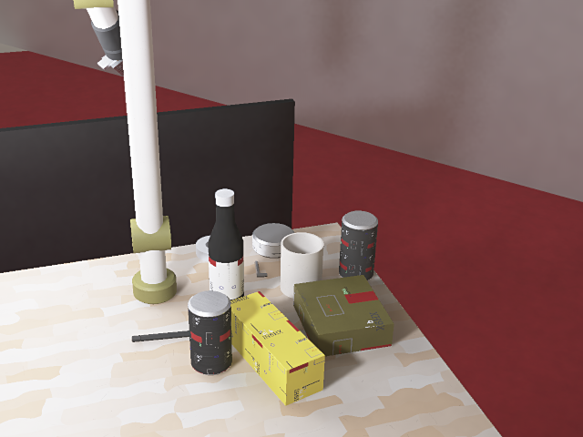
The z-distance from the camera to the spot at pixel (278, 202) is 1.98 meters.
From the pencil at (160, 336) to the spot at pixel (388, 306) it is 0.41 meters.
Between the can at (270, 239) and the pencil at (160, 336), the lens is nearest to the pencil.
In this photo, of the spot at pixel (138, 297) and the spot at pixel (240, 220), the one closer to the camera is the spot at pixel (138, 297).
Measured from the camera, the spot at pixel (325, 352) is 1.27 meters away.
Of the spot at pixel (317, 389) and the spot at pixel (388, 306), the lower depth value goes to the spot at pixel (317, 389).
